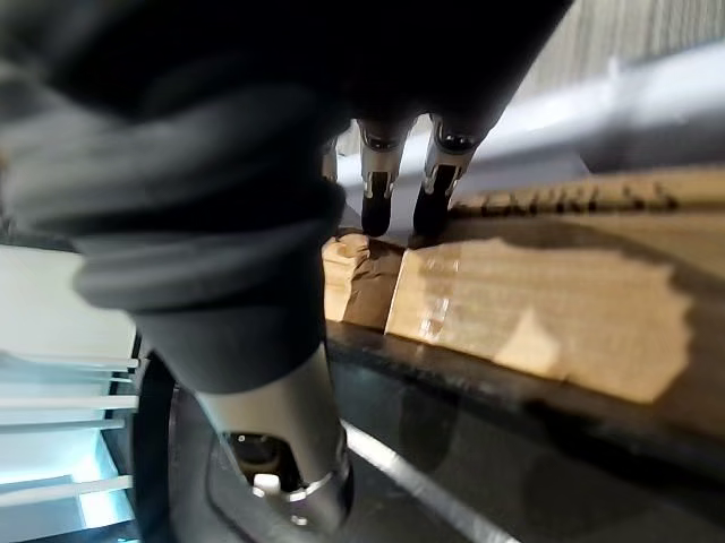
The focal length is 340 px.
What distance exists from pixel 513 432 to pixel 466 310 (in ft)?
0.140

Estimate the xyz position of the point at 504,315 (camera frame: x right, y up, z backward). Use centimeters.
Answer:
(4.9, -1.0, -11.0)

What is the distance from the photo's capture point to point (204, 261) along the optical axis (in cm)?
5.1

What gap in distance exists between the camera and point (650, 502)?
6.7 centimetres

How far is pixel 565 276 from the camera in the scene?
0.099 metres

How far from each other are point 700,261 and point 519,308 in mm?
43

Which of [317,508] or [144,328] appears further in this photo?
[317,508]

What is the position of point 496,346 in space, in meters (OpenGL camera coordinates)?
(0.046, -0.020, -0.110)

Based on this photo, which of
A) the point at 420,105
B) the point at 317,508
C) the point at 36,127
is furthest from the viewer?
the point at 317,508

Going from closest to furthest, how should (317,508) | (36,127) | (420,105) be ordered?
(36,127) → (420,105) → (317,508)

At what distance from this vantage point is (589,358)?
0.091 metres

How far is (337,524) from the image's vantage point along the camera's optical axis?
0.097m

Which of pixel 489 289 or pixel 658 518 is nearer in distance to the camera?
pixel 658 518

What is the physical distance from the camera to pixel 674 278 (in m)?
0.081

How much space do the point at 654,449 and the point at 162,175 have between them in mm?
103

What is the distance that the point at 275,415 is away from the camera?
0.073m

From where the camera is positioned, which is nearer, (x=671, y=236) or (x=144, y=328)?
(x=144, y=328)

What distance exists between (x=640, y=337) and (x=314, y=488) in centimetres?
9.0

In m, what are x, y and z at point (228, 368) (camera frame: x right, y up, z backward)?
(-0.023, -0.016, -0.064)

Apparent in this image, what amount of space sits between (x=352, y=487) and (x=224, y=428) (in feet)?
0.158

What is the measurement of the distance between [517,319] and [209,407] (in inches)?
3.55

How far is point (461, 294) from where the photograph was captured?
0.404ft

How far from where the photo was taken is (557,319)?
9.9 centimetres
